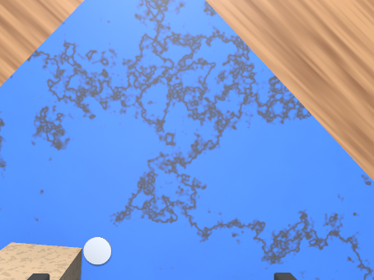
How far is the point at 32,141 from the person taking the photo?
200 millimetres

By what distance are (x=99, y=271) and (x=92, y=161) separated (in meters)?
0.079

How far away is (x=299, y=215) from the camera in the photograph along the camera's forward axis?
217 millimetres

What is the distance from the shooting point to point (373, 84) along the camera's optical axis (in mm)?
222

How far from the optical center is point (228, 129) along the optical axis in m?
0.212

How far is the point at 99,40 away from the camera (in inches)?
8.06

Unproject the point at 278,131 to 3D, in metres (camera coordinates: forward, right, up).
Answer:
(0.215, 0.064, 0.006)

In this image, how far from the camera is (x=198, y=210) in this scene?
210mm

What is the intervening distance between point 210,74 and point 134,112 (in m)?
0.058

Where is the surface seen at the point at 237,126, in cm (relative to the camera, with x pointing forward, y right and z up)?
(21.3, 3.5, 0.9)

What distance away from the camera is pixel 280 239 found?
215 millimetres

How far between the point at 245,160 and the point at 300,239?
0.230 feet

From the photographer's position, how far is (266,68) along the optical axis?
215mm
